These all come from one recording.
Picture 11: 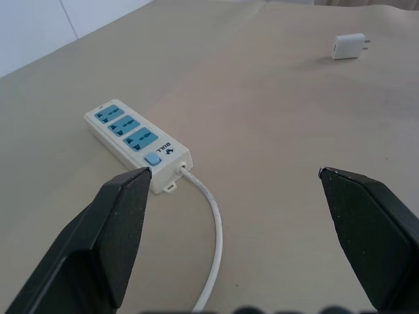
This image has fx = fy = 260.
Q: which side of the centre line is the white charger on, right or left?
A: right
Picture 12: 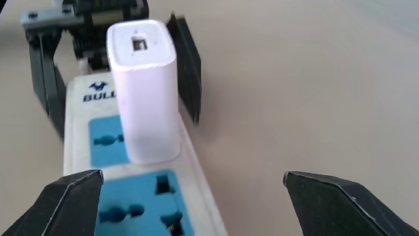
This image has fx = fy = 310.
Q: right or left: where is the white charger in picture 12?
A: left
